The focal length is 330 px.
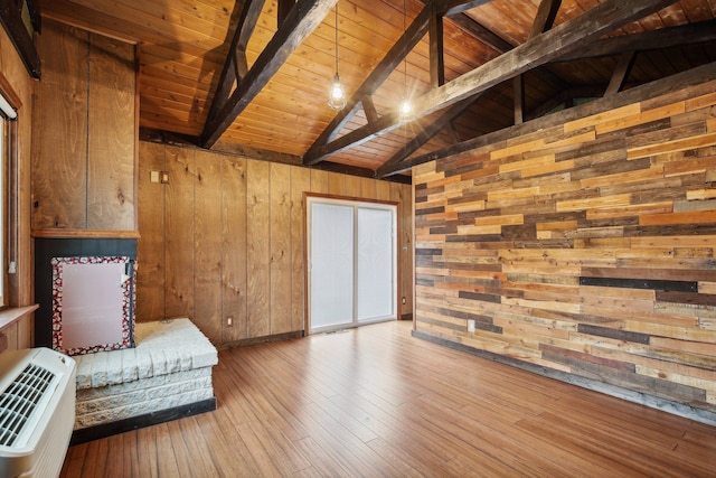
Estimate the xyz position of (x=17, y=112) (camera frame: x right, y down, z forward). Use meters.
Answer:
(-2.18, -0.81, 2.11)

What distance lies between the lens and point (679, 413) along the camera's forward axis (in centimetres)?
253

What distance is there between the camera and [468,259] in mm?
4082

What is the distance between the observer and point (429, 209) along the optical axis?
4.61 m

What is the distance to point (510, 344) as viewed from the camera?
3621 millimetres

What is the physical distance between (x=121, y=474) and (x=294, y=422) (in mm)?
1054

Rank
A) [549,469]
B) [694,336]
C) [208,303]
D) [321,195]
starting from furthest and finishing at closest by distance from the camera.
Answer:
[321,195]
[208,303]
[694,336]
[549,469]

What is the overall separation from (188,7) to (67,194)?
1767 millimetres

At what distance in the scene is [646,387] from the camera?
270 cm

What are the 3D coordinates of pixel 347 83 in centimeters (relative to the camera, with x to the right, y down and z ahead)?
(-12, -180, 381)

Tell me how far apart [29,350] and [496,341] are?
12.9ft

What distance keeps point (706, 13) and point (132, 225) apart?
16.3ft

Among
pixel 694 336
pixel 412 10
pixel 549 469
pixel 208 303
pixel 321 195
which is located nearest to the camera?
pixel 549 469

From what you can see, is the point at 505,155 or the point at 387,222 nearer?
the point at 505,155

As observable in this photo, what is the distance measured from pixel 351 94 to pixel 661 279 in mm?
3509

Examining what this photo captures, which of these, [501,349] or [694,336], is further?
[501,349]

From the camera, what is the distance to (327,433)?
2312mm

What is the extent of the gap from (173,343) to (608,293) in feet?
12.6

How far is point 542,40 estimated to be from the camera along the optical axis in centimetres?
230

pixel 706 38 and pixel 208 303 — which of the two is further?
pixel 208 303

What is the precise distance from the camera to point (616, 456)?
2.05m

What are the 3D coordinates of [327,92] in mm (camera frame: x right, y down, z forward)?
(-365, -1737, 3912)

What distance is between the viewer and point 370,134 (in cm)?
364
